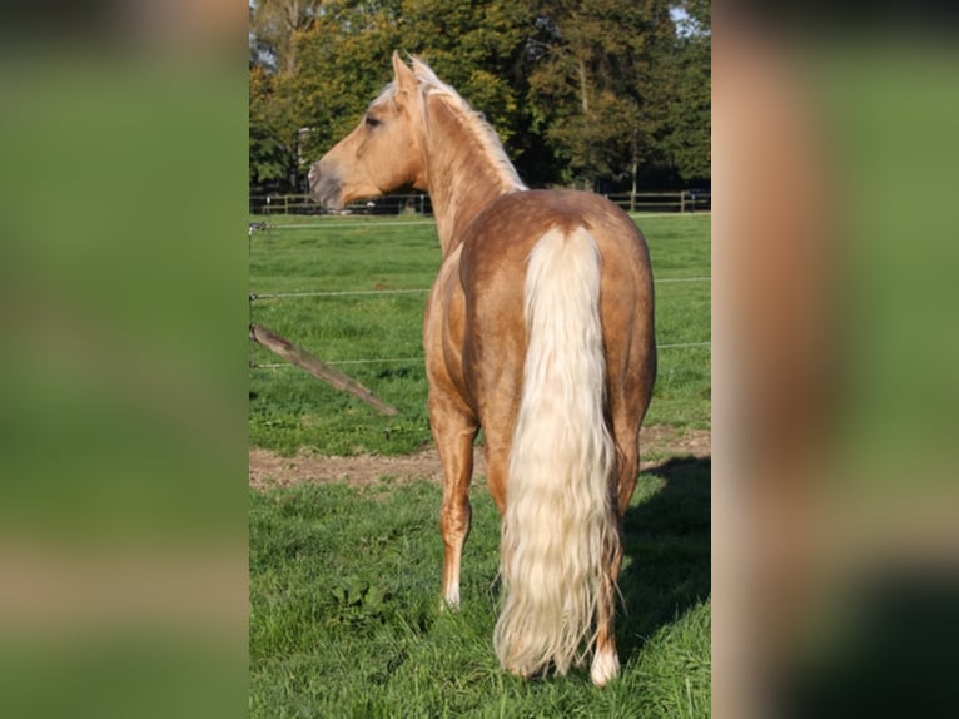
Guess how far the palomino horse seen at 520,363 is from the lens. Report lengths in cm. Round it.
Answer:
Roughly 490 centimeters.
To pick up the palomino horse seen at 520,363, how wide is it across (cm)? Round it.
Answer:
That'd be about 71 centimeters.
